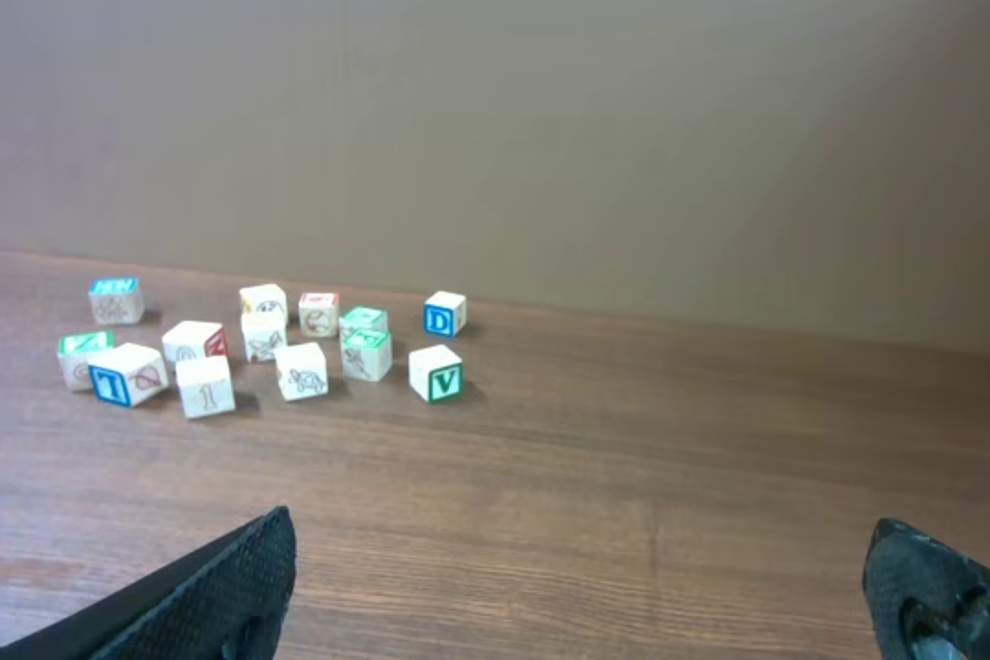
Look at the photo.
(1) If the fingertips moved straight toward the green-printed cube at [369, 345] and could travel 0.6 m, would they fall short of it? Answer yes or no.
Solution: No
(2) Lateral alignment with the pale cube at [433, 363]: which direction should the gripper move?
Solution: left
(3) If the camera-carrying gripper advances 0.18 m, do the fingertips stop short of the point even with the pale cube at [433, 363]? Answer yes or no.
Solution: Yes
